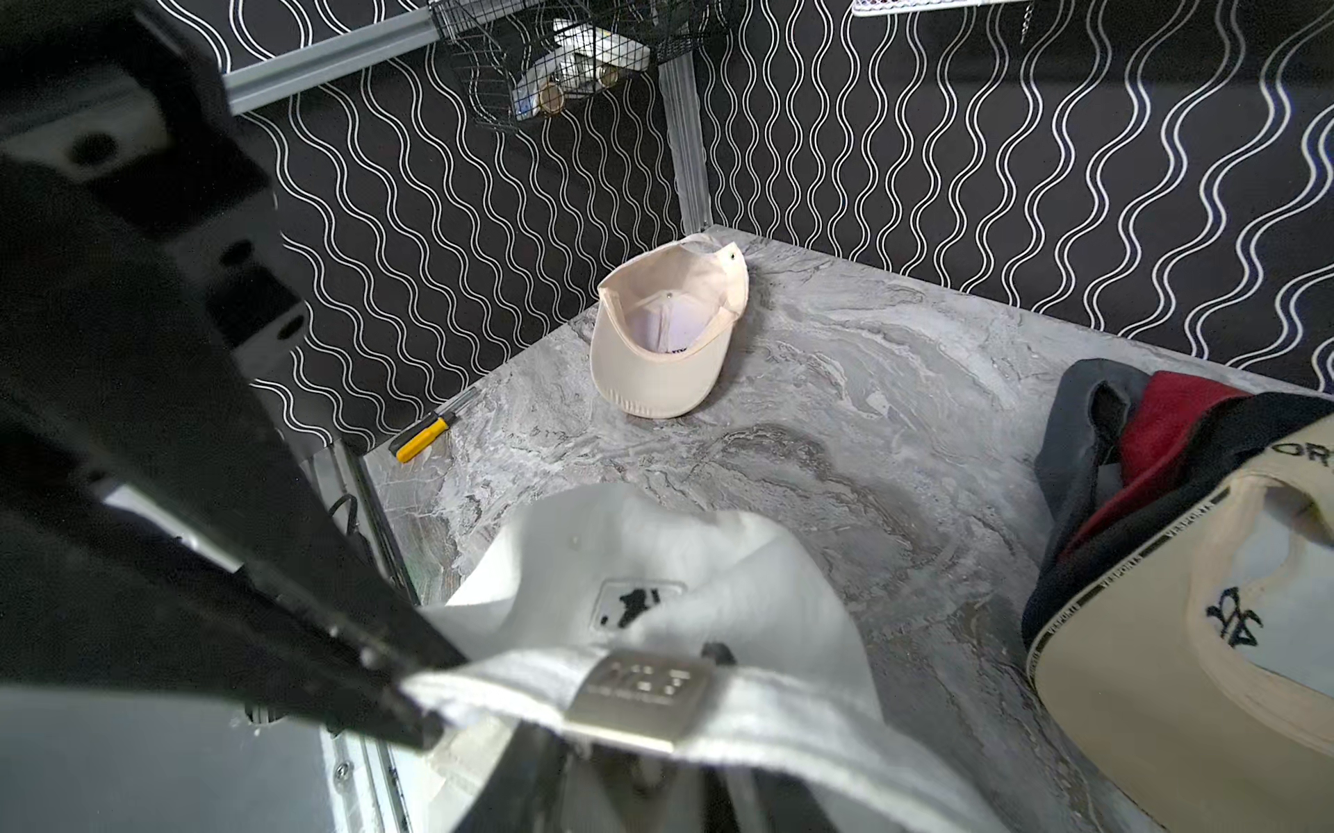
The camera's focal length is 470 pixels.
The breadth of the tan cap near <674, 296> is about 17.8 centimeters.
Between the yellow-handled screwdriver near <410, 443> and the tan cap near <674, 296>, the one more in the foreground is the yellow-handled screwdriver.
